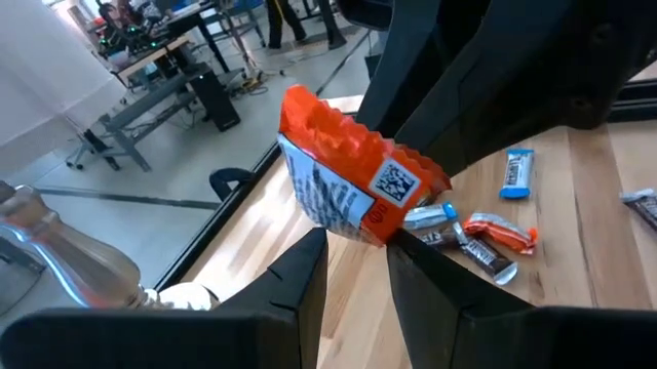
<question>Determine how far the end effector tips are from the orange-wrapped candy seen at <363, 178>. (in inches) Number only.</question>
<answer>1.8</answer>
